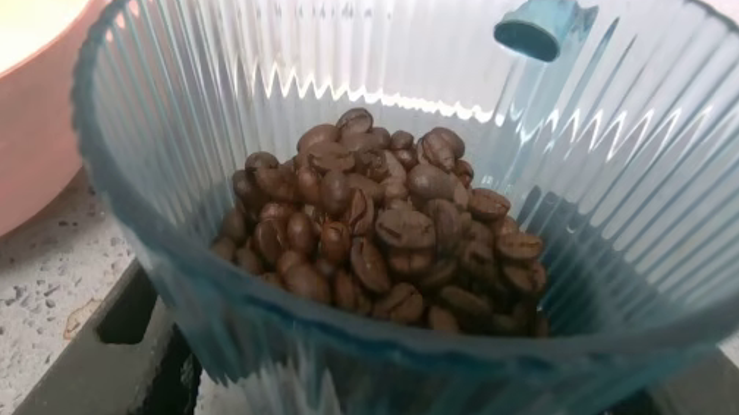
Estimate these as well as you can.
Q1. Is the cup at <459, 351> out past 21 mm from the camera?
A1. Yes

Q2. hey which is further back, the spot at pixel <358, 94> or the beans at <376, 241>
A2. The spot at pixel <358, 94>

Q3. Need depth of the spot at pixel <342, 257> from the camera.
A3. Around 100 mm

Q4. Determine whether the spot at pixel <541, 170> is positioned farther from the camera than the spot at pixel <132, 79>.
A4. Yes

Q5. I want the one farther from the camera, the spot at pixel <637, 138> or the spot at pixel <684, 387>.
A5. The spot at pixel <637, 138>

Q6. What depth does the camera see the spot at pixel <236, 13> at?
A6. Around 112 mm

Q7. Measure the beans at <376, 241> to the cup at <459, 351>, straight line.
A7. Around 55 mm

